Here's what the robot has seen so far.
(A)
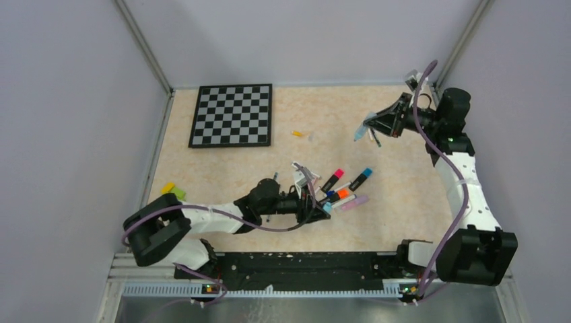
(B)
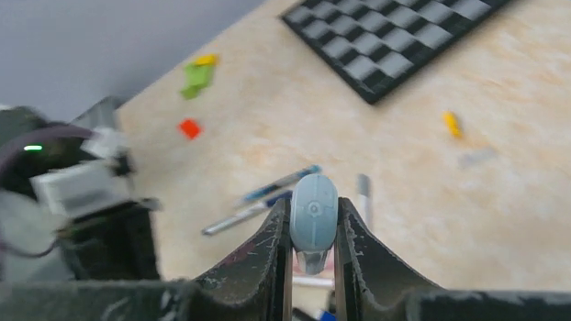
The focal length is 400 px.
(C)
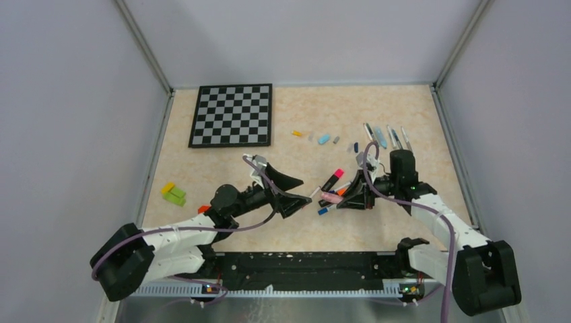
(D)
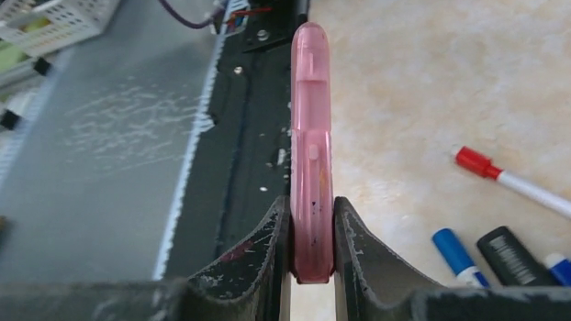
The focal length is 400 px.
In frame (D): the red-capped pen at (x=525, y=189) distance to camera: 10.4in
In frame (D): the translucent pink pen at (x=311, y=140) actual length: 3.2in
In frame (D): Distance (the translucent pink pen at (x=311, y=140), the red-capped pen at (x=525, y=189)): 7.9in
